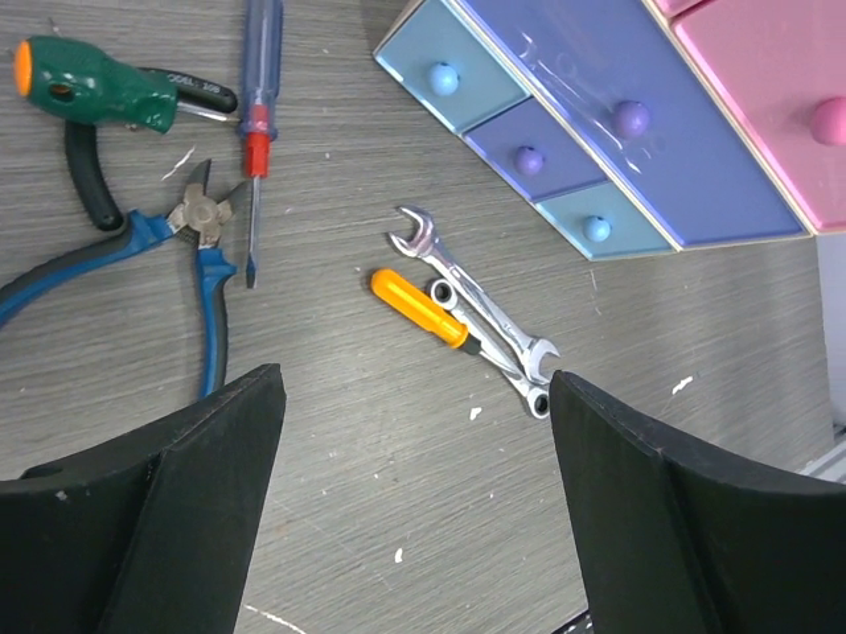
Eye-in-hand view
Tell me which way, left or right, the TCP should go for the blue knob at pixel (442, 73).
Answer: right
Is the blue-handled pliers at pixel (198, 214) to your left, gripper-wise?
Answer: yes
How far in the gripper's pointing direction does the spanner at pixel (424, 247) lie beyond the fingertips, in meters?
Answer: 0.171 meters
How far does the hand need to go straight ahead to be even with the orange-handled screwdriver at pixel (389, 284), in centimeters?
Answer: 13.6 centimeters
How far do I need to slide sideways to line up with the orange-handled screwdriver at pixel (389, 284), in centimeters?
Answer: left 1.9 centimeters
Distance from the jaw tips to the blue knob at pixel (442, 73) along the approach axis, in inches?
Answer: 8.7 inches
